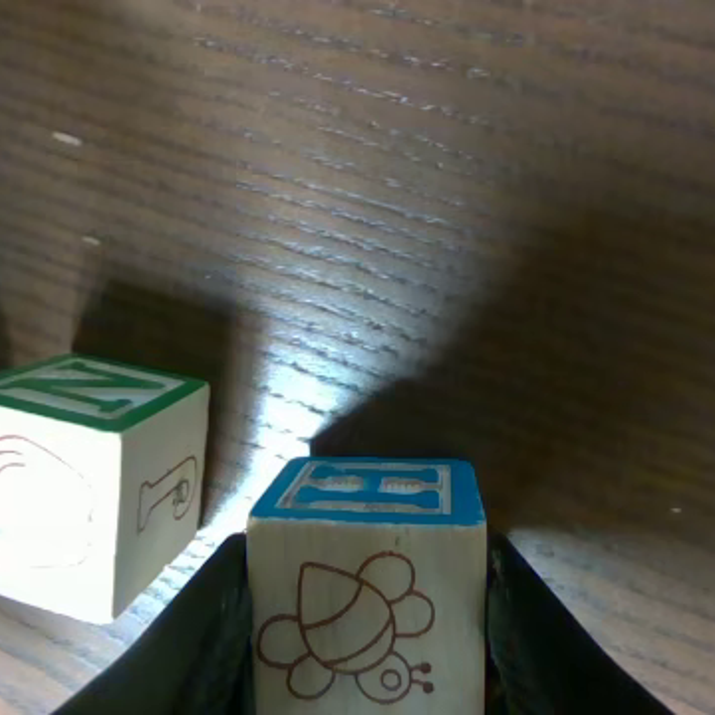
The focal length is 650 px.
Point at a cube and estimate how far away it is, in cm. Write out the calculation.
Pixel: (366, 525)
Endpoints: (251, 586), (485, 586)
Span in pixels = 485 - 251 = 234 px
Actual span ≈ 2.9 cm
Depth = focal length × actual span / span in pixels = 650 × 2.9 / 234 = 8.1 cm
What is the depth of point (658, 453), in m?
0.097
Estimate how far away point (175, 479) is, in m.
0.104
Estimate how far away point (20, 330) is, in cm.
11.8
